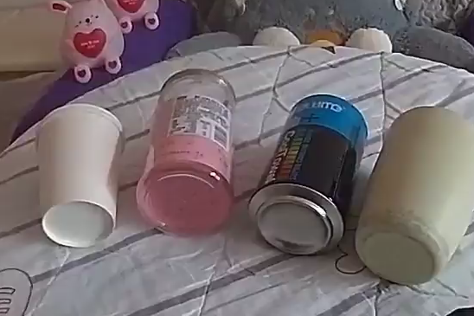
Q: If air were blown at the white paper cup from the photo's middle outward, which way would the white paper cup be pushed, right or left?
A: left
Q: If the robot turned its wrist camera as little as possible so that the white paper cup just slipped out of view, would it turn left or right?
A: right
